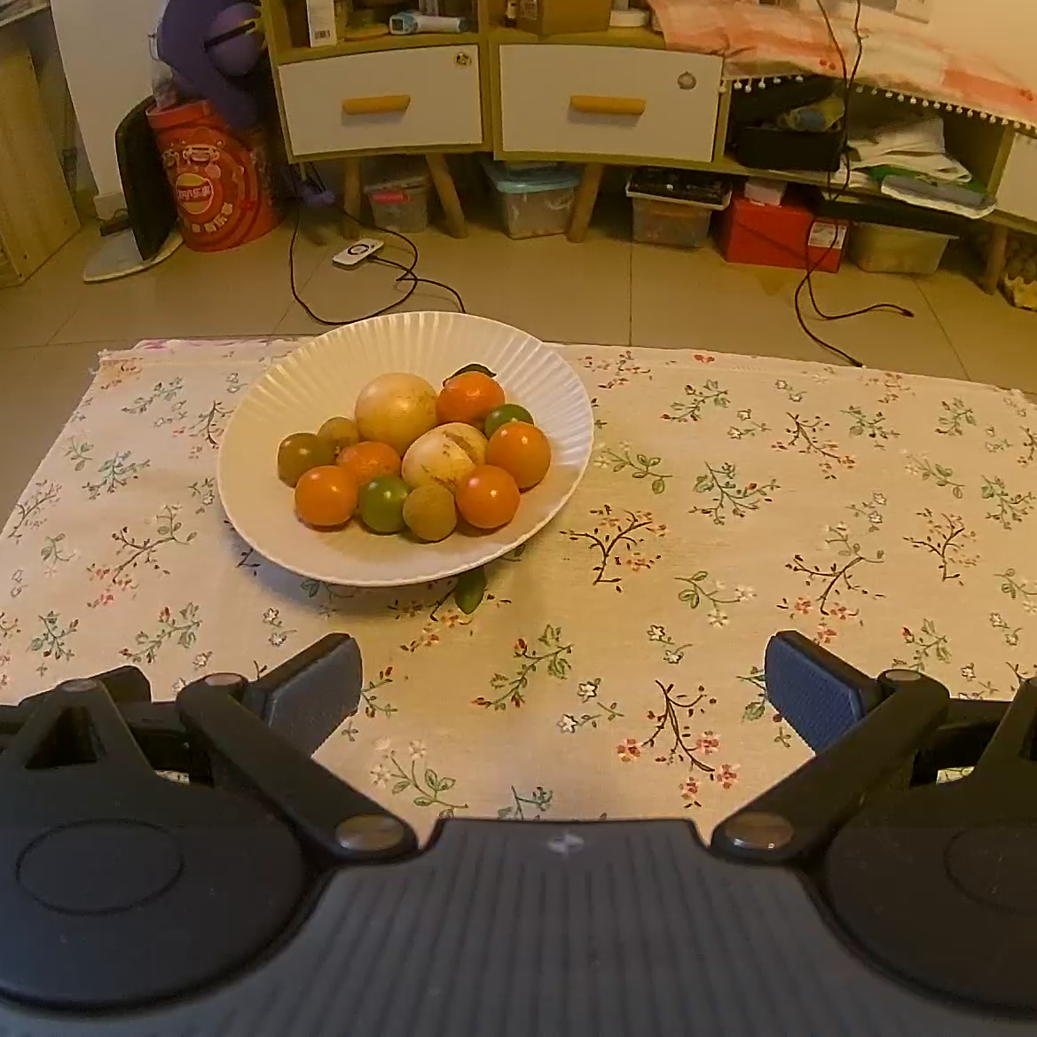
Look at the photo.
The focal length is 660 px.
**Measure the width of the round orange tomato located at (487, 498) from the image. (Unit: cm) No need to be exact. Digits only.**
3

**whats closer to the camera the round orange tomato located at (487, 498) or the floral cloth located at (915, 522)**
round orange tomato

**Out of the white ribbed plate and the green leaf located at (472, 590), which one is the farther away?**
white ribbed plate

